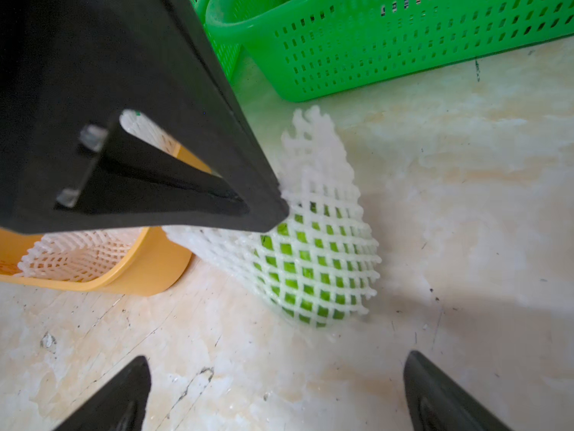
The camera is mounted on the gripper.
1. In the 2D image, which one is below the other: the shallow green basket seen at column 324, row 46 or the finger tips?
the finger tips
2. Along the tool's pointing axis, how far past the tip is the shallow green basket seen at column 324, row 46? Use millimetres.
185mm
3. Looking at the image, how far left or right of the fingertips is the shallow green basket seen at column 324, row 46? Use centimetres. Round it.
right: 4cm
